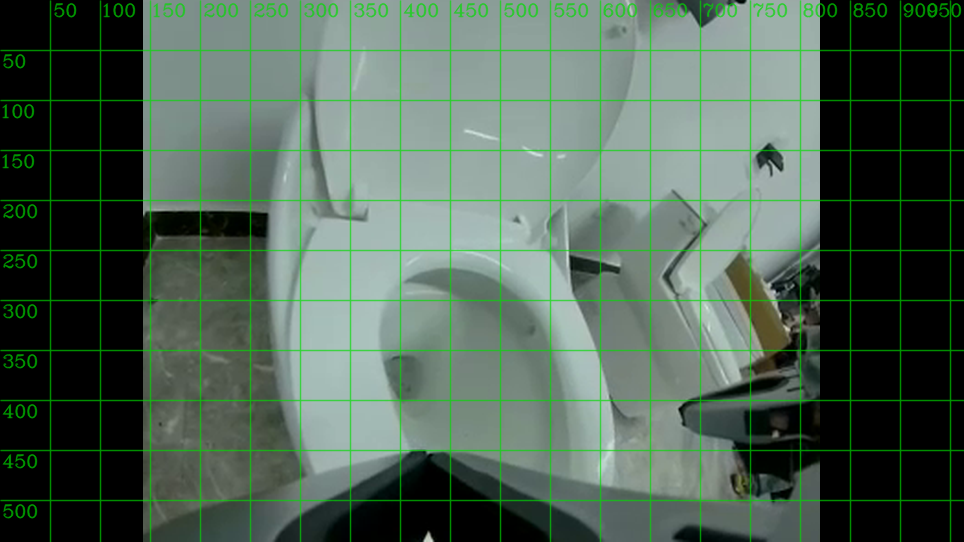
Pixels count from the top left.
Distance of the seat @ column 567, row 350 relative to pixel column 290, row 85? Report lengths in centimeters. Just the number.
68.4
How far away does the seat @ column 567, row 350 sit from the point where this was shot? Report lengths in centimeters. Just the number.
35.3
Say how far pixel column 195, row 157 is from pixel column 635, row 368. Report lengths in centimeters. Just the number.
146.4
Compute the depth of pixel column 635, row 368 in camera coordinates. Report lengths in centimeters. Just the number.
95.5
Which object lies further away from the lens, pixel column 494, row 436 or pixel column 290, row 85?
pixel column 290, row 85
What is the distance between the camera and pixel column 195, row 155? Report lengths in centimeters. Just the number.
41.8
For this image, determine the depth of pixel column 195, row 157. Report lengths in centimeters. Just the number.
42.0
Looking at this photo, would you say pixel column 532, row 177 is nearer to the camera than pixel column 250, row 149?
yes
